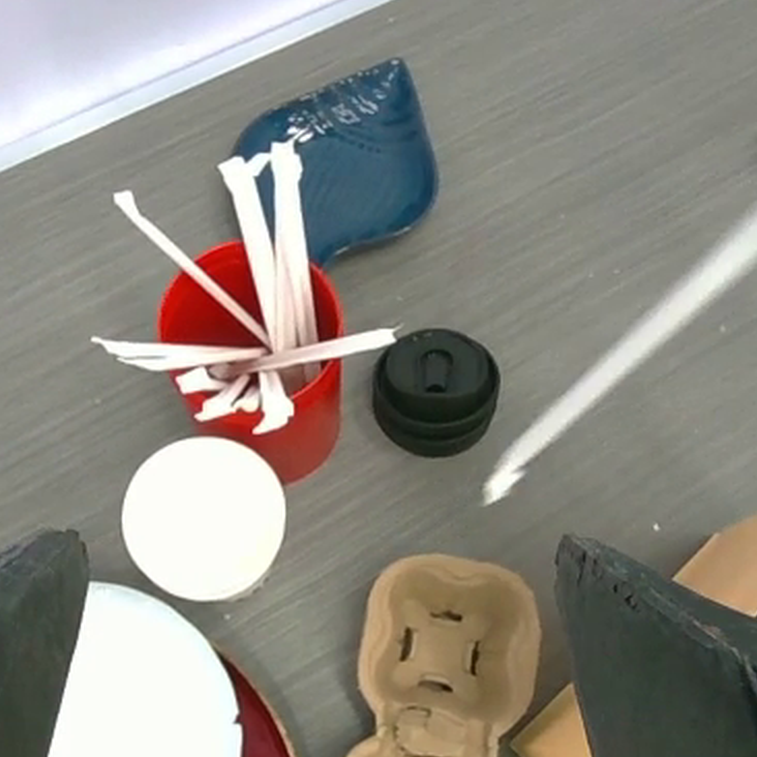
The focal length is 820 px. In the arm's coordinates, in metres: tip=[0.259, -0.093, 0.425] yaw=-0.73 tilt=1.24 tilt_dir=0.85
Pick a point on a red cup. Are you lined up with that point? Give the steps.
Red cup: pixel (296, 449)
Where the gripper would land if it went straight down: (330, 696)
Offset right in the image ≈ -0.021 m
Offset up in the image ≈ 0.150 m
Image right, in the arm's axes = (cos(yaw), sin(yaw)) = (cos(-0.73), sin(-0.73)) = (0.745, -0.667)
Image up, in the arm's axes = (-sin(yaw), cos(yaw)) = (0.667, 0.745)
Move = offset right × image right + offset up × image up = -0.021 × (0.745, -0.667) + 0.150 × (0.667, 0.745) = (0.084, 0.126) m
Target = tip + move = (0.259, -0.093) + (0.084, 0.126) = (0.343, 0.033) m
Distance to move = √(0.084² + 0.126²) = 0.151 m
Lined up (within 0.02 m)? 0.151 ≥ 0.02, so no
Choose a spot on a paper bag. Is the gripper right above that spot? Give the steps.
Paper bag: pixel (553, 745)
Where the gripper would land if it went straight down: (330, 696)
Offset right in the image ≈ 0.131 m
Offset up in the image ≈ -0.032 m
Image right, in the arm's axes = (cos(yaw), sin(yaw)) = (cos(-0.73), sin(-0.73)) = (0.745, -0.667)
Image up, in the arm's axes = (-sin(yaw), cos(yaw)) = (0.667, 0.745)
Move = offset right × image right + offset up × image up = 0.131 × (0.745, -0.667) + (-0.032) × (0.667, 0.745) = (0.076, -0.111) m
Target = tip + move = (0.259, -0.093) + (0.076, -0.111) = (0.335, -0.204) m
Distance to move = √(0.076² + (-0.111)²) = 0.135 m
Lined up (within 0.02 m)? 0.135 ≥ 0.02, so no
